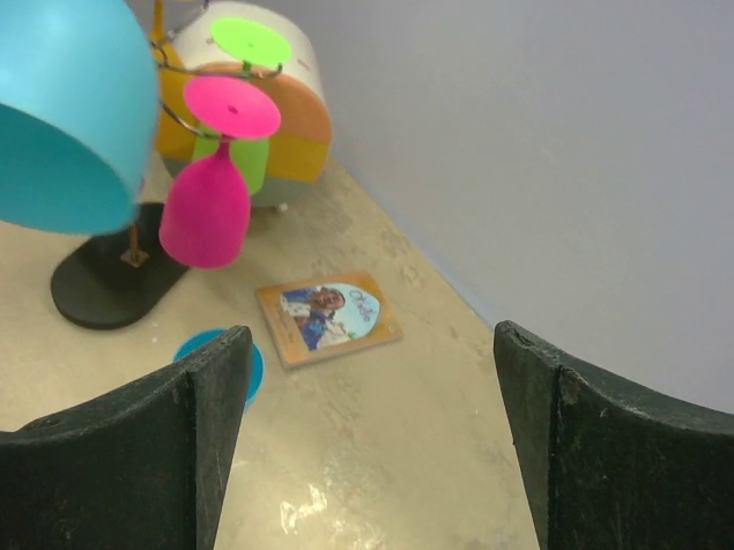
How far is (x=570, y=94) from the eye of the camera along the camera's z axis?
591 mm

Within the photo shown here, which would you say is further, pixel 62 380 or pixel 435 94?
pixel 435 94

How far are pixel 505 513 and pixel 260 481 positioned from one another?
33.6 cm

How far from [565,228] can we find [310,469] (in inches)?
19.24

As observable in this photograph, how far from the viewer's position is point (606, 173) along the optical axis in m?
0.60

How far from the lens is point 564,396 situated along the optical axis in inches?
3.67

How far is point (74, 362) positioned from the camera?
1.716 feet

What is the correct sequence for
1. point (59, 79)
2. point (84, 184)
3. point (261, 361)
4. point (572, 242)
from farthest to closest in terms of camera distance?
1. point (572, 242)
2. point (261, 361)
3. point (84, 184)
4. point (59, 79)

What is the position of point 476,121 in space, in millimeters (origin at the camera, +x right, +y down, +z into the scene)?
(168, -235, 694)

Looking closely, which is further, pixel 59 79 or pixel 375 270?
pixel 375 270

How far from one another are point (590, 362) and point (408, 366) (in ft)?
0.97

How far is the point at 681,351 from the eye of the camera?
618 millimetres

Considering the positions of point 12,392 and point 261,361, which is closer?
point 261,361

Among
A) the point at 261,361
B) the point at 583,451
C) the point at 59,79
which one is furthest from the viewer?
the point at 261,361

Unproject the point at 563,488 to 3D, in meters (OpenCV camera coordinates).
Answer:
(0.042, 0.045, 0.094)

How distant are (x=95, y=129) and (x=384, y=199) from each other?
735 mm

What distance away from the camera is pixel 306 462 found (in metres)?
0.55

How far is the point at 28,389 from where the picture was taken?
1.613ft

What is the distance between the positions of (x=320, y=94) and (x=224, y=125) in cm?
30.1

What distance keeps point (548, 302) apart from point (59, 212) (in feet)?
2.23

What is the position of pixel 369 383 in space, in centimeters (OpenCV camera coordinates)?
(0.4, 15.5, 64.8)

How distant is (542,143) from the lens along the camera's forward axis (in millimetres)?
640

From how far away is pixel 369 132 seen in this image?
84.0 centimetres
